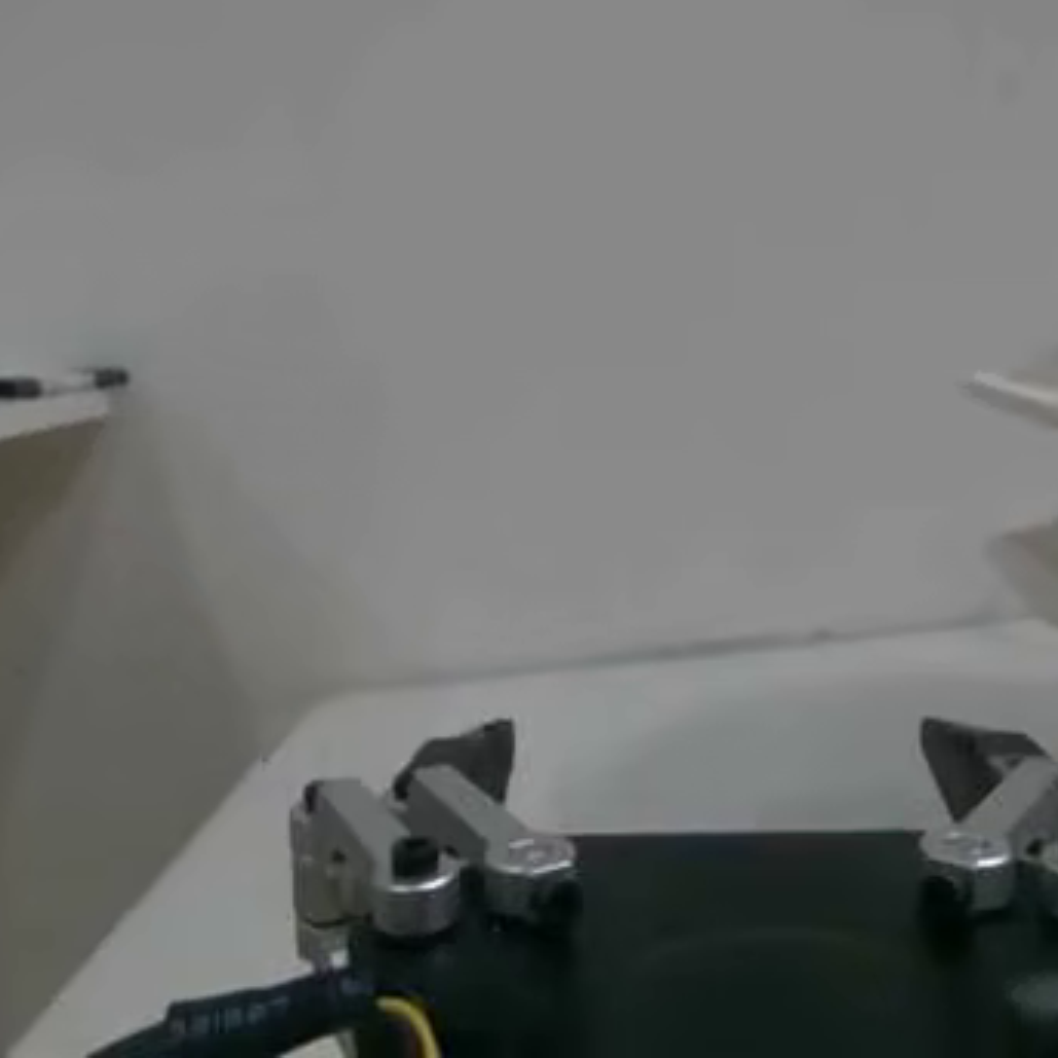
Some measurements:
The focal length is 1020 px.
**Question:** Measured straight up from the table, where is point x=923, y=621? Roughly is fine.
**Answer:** 0 mm.

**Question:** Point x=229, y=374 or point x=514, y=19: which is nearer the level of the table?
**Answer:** Point x=229, y=374.

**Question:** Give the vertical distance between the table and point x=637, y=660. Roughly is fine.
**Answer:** 0 mm.

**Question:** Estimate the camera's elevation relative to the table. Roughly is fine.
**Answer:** 235 mm.

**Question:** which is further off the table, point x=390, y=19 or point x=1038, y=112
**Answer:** Point x=390, y=19.

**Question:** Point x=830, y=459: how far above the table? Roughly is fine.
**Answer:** 112 mm.

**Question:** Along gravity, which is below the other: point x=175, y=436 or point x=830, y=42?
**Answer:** Point x=175, y=436.

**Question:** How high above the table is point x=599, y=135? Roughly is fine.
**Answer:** 316 mm.

